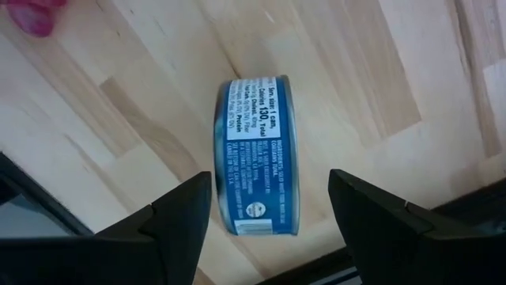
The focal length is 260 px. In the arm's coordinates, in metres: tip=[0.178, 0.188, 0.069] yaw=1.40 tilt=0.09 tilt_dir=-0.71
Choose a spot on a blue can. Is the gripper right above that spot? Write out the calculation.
Blue can: at (256, 154)
Where the gripper would land: (277, 184)
Error right in the picture ≈ -0.009 m
Error up in the picture ≈ 0.016 m
Picture right, in the arm's axes = (cos(yaw), sin(yaw)) = (cos(1.40), sin(1.40)) = (0.170, 0.985)
Picture up, in the arm's axes = (-sin(yaw), cos(yaw)) = (-0.985, 0.170)
Move = error right × picture right + error up × picture up = -0.009 × (0.170, 0.985) + 0.016 × (-0.985, 0.170) = (-0.017, -0.006) m
Goal = tip + move = (0.178, 0.188) + (-0.017, -0.006) = (0.161, 0.182) m
Length of the move = √((-0.017)² + (-0.006)²) = 0.018 m
Lined up (within 0.02 m)? 0.018 < 0.02, so yes
